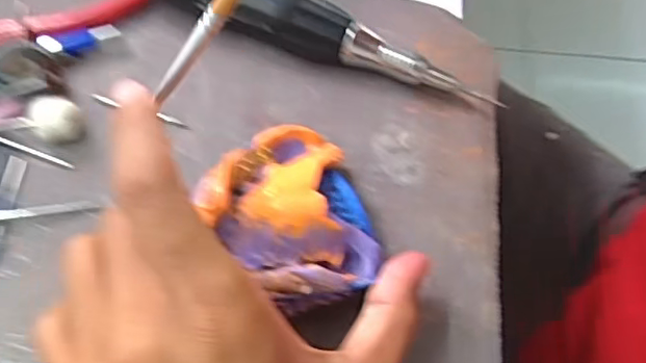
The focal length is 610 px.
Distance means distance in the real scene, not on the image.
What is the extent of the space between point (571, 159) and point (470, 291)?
0.405 metres

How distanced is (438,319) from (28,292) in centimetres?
15.5

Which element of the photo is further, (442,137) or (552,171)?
(552,171)

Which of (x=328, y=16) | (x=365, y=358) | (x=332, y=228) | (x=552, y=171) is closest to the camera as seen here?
(x=365, y=358)

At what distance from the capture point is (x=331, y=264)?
220 millimetres

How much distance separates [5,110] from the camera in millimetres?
260

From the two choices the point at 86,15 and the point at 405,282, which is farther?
the point at 86,15

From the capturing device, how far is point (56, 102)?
9.92 inches

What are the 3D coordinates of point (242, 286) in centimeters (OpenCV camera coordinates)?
(-2.1, 2.8, 16.3)

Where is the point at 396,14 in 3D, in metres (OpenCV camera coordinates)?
(0.036, -0.082, 0.304)

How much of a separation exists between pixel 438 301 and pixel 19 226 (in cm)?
16.7

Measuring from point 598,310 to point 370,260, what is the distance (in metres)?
0.287

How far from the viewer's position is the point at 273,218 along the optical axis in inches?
8.46

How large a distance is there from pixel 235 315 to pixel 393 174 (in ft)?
0.398

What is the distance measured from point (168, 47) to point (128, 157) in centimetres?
13.1

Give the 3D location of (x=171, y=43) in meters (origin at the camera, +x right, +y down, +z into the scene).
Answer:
(-0.072, -0.065, 0.287)

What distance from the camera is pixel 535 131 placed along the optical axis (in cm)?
60.0

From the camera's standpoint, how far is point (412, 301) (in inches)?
8.18

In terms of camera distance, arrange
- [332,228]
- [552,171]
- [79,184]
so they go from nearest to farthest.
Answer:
[332,228] < [79,184] < [552,171]

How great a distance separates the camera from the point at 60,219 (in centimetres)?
24.1

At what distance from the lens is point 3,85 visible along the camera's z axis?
262 millimetres

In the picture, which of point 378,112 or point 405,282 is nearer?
point 405,282

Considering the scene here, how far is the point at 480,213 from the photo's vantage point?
9.96 inches
